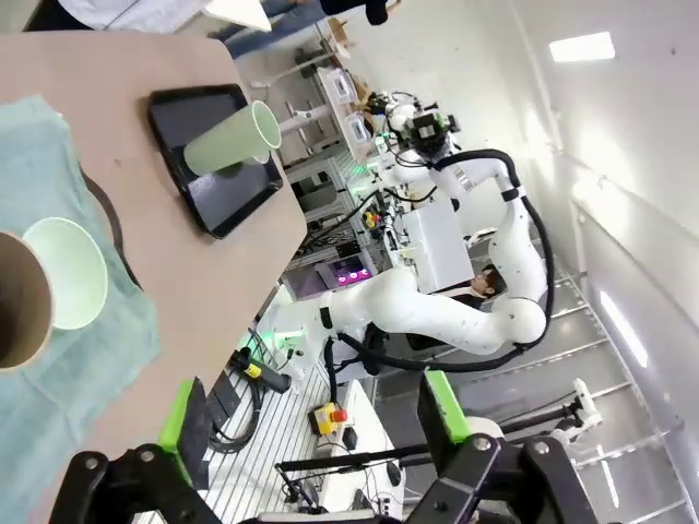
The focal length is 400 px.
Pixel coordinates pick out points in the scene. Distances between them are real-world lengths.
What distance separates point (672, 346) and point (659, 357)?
0.260 meters

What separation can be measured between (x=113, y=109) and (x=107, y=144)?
0.067 m

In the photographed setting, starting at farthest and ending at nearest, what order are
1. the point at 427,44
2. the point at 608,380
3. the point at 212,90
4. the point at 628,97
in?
the point at 427,44 > the point at 608,380 > the point at 628,97 > the point at 212,90

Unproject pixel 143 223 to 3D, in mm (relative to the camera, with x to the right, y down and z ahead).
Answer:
(-287, -69, 524)

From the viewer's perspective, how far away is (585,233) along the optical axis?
10.866 ft

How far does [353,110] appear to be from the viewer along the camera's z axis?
7.543ft

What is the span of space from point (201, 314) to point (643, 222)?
2.846 meters

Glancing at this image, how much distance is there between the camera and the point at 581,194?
10.371 feet

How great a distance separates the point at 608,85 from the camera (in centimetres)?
205.5

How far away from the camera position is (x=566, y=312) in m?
3.616

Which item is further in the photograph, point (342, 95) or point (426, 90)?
point (426, 90)

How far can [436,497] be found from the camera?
0.077 m

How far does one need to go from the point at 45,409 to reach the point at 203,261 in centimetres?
38.3

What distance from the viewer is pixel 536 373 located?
3239mm

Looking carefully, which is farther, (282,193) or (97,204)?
(282,193)

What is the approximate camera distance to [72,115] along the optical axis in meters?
0.421

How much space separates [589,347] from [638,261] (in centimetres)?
109.6

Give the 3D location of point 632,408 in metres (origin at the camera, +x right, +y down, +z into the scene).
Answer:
(2.323, 1.102, 2.416)

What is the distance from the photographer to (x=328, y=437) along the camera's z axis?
1104 millimetres

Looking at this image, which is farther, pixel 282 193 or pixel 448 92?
pixel 448 92

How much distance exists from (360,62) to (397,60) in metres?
0.429

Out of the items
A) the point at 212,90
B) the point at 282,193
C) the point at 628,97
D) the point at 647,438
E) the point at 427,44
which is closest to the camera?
the point at 212,90

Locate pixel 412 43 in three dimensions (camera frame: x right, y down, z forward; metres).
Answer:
(0.826, -2.647, 4.045)
